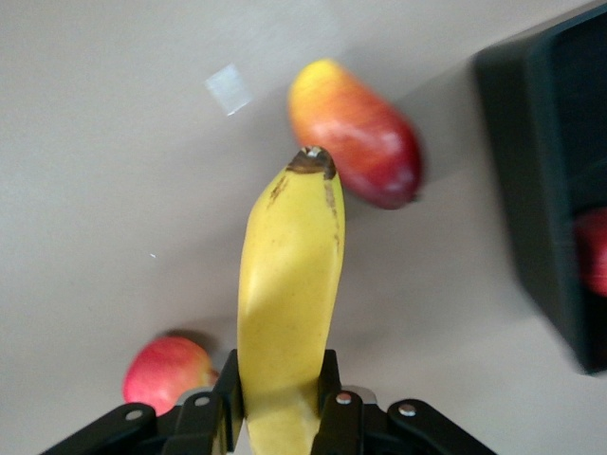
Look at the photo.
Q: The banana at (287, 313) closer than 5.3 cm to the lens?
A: No.
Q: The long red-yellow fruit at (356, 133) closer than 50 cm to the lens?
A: Yes.
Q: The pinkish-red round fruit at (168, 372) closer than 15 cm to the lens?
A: No.
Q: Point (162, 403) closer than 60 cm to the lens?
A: Yes.
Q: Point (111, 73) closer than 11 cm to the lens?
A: No.
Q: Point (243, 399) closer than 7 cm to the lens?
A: No.
